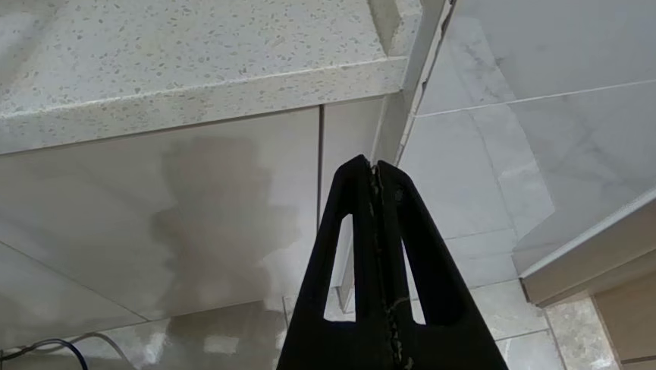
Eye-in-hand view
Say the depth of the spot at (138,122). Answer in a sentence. The distance from the camera to the spot at (138,122) is 0.336 meters.
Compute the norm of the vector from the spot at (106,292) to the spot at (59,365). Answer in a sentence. Measured in 3D, the distance from the spot at (106,292) to the spot at (59,365) is 0.441 meters.
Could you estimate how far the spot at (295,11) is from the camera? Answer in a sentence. From the lens, the spot at (295,11) is about 0.345 meters away.
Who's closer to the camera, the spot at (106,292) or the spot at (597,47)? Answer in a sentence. Of the spot at (106,292) and the spot at (597,47), the camera is closer to the spot at (597,47).
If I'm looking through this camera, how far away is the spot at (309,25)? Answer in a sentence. From where the picture was taken, the spot at (309,25) is about 0.340 meters away.
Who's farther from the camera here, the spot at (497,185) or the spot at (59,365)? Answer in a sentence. When the spot at (497,185) and the spot at (59,365) are compared by camera distance, the farther is the spot at (59,365).
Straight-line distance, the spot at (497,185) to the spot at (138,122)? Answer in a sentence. From the spot at (497,185) to the spot at (138,122) it is 0.407 meters.
